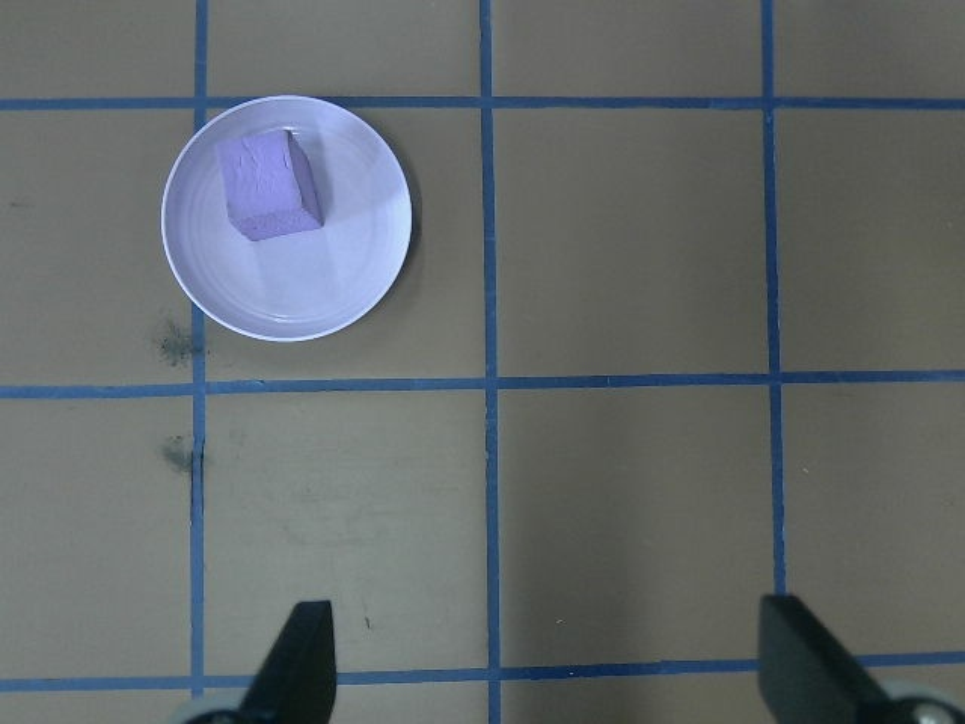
The purple block — how wide is it in reality? In millimeters, please. -> 67 millimetres.
